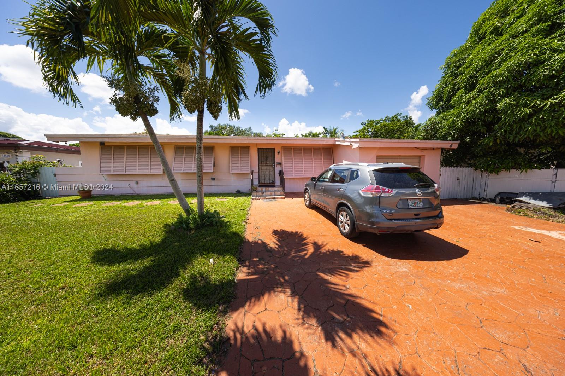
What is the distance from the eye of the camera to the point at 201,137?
177 inches

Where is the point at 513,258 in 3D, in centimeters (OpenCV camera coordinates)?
(432, 132, 331)

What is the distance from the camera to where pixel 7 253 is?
341 cm

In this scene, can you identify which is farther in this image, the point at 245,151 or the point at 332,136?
the point at 332,136

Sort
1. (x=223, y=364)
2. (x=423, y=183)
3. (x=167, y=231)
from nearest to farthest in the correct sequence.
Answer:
(x=223, y=364)
(x=423, y=183)
(x=167, y=231)

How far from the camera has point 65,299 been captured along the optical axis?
2305mm

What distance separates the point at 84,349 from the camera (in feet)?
5.53

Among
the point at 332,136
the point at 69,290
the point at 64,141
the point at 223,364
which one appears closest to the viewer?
the point at 223,364

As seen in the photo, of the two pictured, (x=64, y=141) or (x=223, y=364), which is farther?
(x=64, y=141)

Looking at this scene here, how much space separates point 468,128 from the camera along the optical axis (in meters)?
8.59

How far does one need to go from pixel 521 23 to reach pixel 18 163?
23.7 metres

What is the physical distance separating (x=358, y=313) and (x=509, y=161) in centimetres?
1091

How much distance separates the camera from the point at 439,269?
3045mm

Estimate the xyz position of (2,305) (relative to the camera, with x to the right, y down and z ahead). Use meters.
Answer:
(-3.48, 1.46, 2.20)

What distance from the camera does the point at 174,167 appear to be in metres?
9.62

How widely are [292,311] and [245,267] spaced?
1196 mm

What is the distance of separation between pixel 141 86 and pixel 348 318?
6.13m

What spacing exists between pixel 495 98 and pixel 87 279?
44.1ft

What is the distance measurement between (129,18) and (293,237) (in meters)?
5.26

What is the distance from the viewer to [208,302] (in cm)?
228

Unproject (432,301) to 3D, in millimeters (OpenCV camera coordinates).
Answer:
(1981, 1503, 2336)

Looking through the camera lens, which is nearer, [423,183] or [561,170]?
[423,183]

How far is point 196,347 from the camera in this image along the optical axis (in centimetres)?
174
